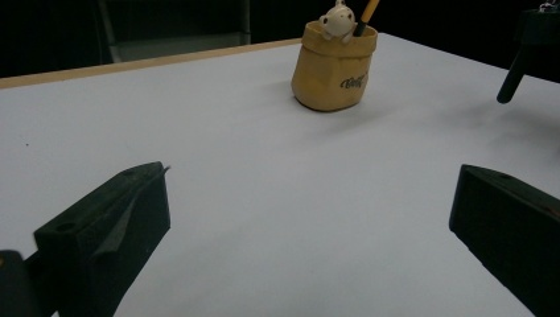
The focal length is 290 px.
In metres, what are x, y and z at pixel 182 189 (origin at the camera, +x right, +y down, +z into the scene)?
(-0.069, 0.022, 0.203)

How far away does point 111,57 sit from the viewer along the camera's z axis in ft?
4.71

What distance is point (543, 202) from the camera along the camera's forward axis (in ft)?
0.23

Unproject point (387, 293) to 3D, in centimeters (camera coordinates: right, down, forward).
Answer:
(5.7, 7.2, 15.1)

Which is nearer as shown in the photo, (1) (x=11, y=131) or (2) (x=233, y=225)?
(2) (x=233, y=225)

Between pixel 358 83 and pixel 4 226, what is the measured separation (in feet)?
0.99

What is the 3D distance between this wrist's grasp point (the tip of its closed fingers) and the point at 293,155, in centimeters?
13.2

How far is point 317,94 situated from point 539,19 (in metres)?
0.19

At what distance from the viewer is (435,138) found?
283 millimetres

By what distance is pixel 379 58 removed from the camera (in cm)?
47.9

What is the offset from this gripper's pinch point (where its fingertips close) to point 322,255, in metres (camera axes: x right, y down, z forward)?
(0.015, 0.049, 0.054)

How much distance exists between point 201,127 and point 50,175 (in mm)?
120

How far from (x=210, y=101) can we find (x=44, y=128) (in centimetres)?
15.2

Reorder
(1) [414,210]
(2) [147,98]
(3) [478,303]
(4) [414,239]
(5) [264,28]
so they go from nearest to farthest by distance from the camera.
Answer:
(3) [478,303] < (4) [414,239] < (1) [414,210] < (2) [147,98] < (5) [264,28]

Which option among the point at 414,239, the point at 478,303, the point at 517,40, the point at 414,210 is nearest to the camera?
the point at 478,303

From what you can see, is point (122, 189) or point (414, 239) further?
point (414, 239)

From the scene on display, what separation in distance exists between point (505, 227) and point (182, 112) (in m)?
0.28

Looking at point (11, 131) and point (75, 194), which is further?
point (11, 131)

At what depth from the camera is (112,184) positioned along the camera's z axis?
6.9 centimetres

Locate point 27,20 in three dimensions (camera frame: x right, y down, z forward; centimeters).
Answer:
(-111.3, -60.9, 125.4)

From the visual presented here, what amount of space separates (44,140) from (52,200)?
8.3 cm

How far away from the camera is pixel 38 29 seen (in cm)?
128.9

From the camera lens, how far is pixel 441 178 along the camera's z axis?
23.3 centimetres

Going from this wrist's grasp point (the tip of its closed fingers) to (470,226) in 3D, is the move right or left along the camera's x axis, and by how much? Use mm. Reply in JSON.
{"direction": "right", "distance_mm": 48}

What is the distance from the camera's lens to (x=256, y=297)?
0.14 meters

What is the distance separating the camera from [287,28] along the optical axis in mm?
1937

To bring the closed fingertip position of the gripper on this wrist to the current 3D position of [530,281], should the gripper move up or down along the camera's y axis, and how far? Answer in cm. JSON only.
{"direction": "down", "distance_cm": 2.2}
